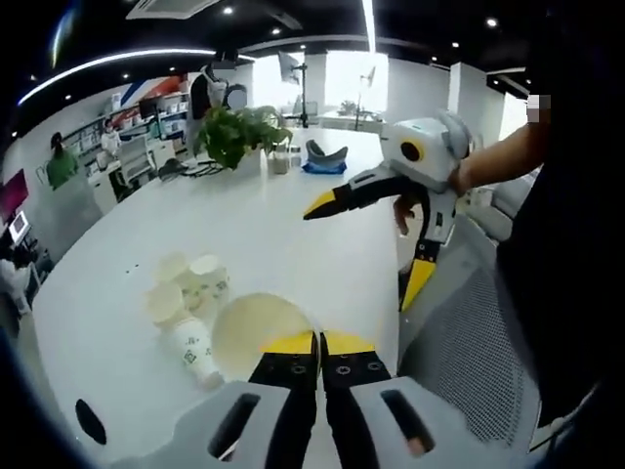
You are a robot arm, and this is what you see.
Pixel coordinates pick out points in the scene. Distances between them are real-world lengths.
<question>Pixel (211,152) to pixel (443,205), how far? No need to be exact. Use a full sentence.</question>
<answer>As the crow flies, pixel (211,152) to pixel (443,205) is 802 mm.</answer>
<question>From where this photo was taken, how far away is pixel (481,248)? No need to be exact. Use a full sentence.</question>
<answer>The distance from the camera to pixel (481,248) is 232 mm.</answer>
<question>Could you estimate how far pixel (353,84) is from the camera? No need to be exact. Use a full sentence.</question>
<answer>The depth of pixel (353,84) is 4251 mm.</answer>
